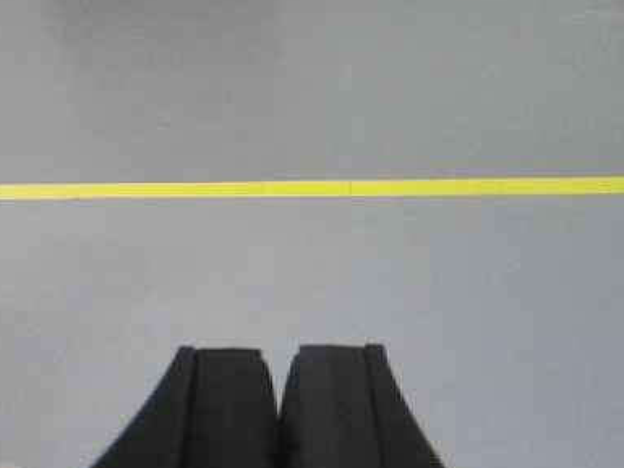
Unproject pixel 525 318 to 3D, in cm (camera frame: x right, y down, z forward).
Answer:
(35.2, 13.8, 135.7)

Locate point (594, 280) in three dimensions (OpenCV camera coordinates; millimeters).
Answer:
(482, 79, 1411)

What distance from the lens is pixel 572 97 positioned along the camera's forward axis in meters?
1.901

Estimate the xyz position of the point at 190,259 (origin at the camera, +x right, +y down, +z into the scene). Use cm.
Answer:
(-23.5, 5.0, 154.7)

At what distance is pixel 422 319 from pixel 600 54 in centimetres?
106.0

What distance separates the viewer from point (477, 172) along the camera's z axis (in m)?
1.704

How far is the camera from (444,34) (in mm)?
2229

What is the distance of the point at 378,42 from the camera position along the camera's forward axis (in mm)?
2228

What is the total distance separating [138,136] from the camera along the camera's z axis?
1930mm

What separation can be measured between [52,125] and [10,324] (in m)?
0.725

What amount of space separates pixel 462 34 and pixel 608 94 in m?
0.477

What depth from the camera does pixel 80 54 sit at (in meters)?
2.326

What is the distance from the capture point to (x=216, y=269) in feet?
4.982

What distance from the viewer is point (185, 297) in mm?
1462

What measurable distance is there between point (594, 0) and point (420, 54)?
1.849 ft

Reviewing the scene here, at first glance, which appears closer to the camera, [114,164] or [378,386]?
[378,386]

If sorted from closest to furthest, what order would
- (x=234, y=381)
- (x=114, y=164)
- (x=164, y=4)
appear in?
1. (x=234, y=381)
2. (x=114, y=164)
3. (x=164, y=4)

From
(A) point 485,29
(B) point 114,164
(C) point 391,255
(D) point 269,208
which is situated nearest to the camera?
(C) point 391,255

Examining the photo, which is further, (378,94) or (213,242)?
(378,94)

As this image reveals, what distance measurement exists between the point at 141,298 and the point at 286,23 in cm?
120.3

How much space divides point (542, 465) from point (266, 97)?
1.196 meters

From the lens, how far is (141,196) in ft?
5.667

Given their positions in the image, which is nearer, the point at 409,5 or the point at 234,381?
the point at 234,381
